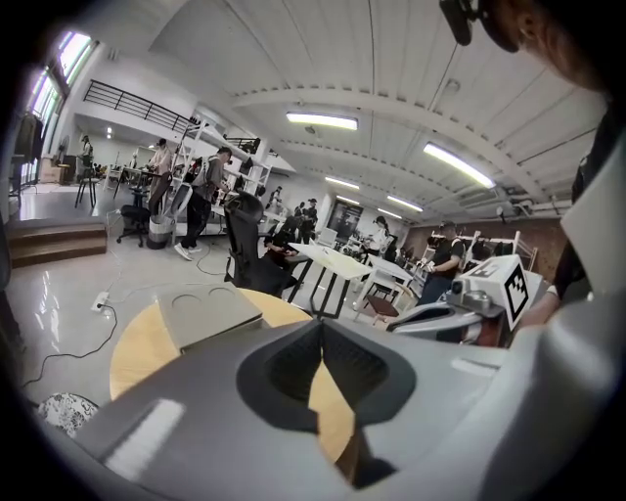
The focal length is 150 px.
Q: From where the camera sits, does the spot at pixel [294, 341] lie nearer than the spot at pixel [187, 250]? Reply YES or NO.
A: YES.
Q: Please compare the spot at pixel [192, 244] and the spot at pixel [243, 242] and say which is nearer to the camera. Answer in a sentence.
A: Between the spot at pixel [192, 244] and the spot at pixel [243, 242], the one more in the foreground is the spot at pixel [243, 242].
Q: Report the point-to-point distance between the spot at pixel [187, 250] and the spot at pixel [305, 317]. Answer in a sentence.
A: The distance of the spot at pixel [187, 250] from the spot at pixel [305, 317] is about 7.7 ft.
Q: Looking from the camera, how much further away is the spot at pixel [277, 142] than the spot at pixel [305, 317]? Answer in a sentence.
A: Relative to the spot at pixel [305, 317], the spot at pixel [277, 142] is further back by 10.2 ft.
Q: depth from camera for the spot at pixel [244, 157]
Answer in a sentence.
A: The distance between the lens and the spot at pixel [244, 157] is 8.7 ft.
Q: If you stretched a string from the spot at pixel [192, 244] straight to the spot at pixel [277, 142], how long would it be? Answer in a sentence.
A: The distance from the spot at pixel [192, 244] to the spot at pixel [277, 142] is 11.6 ft.
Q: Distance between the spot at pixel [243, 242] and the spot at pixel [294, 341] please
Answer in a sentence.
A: The estimated distance from the spot at pixel [294, 341] to the spot at pixel [243, 242] is 3.4 ft.
